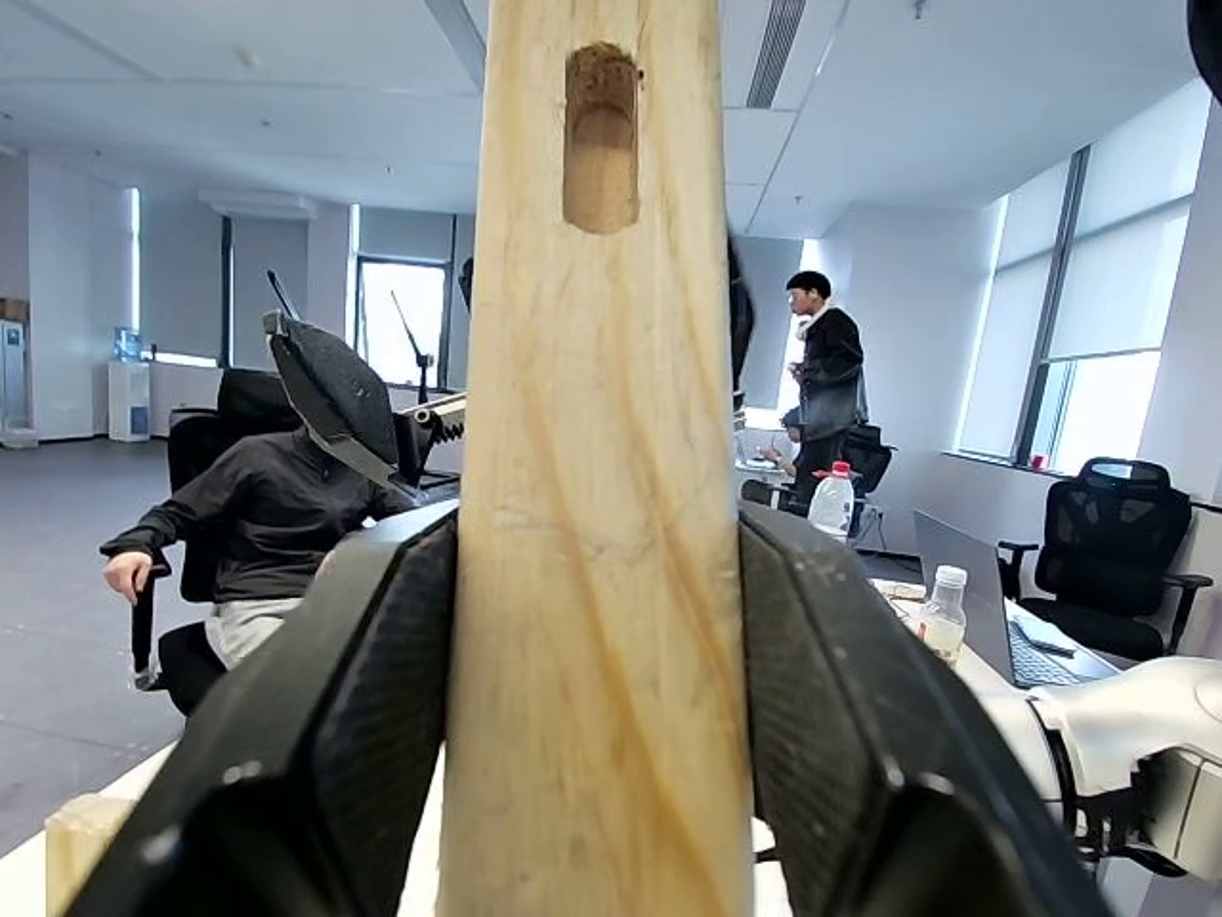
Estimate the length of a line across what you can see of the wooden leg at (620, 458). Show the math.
Actual size ≈ 3.8 cm
Edge pixels: (466, 458), (732, 458)
Apparent size = 732 - 466 = 266 px
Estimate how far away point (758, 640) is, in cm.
7.5
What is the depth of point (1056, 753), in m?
0.274
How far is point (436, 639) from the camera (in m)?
0.077
